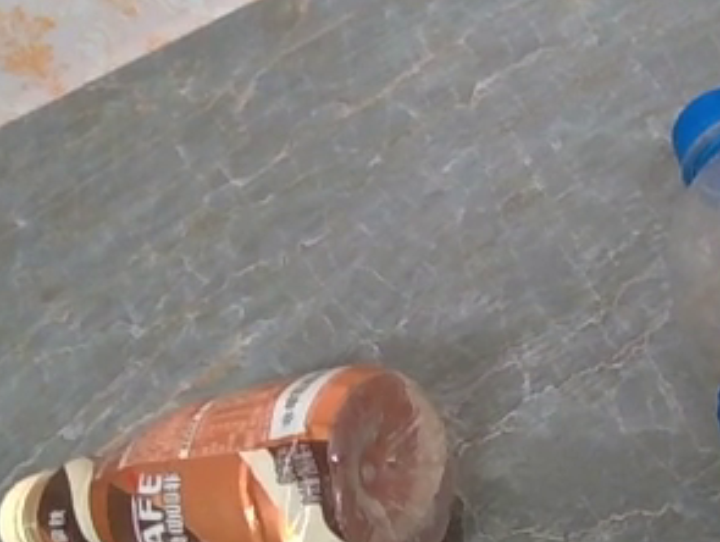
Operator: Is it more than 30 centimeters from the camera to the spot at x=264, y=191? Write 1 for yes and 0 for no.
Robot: 1
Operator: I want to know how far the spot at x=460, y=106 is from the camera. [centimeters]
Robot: About 39.4 centimeters.
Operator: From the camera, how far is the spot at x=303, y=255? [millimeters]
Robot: The camera is 389 millimeters from the spot at x=303, y=255.
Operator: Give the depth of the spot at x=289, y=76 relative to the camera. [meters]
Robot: It's about 0.475 meters away.
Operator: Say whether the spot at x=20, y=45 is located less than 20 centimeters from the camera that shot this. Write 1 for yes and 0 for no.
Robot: 0
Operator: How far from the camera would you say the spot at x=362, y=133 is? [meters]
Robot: Close to 0.417 meters.
